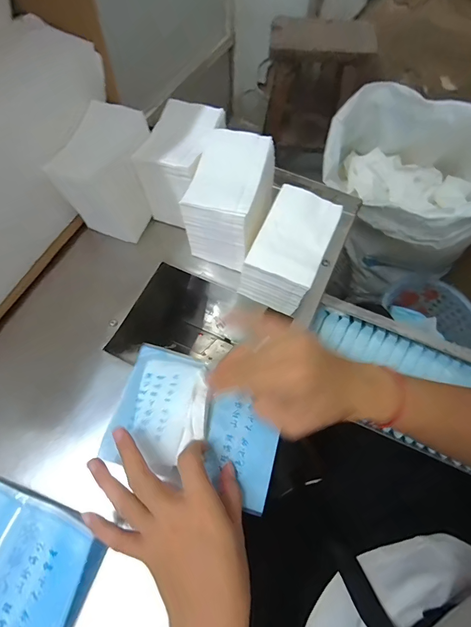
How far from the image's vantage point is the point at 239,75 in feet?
4.635

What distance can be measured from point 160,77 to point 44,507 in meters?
1.725

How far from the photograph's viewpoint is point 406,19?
3.803 ft

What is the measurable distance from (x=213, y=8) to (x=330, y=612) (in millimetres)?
1697

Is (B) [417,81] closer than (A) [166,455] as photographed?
No

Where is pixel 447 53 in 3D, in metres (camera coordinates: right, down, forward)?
(0.742, -0.909, 1.178)

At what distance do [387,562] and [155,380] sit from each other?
11.65 inches

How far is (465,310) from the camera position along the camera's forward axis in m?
0.959

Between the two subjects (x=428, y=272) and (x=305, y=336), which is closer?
(x=305, y=336)

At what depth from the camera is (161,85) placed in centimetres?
152.0

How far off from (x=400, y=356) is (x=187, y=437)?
0.268 m

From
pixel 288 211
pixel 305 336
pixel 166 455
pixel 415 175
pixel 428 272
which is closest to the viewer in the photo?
pixel 305 336

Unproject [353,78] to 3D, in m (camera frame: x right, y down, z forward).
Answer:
(0.372, -0.740, 1.061)

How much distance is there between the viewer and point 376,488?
0.608 metres

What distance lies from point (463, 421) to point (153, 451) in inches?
10.72

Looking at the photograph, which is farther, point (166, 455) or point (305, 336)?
point (166, 455)

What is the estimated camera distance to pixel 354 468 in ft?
2.052

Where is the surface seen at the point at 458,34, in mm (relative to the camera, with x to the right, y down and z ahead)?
(739, -925, 1116)

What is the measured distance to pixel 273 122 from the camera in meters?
1.331

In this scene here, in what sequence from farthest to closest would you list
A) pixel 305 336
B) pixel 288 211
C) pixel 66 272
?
1. pixel 66 272
2. pixel 288 211
3. pixel 305 336

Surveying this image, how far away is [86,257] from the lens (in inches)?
15.92

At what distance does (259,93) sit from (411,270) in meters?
1.047

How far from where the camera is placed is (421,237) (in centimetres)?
63.0
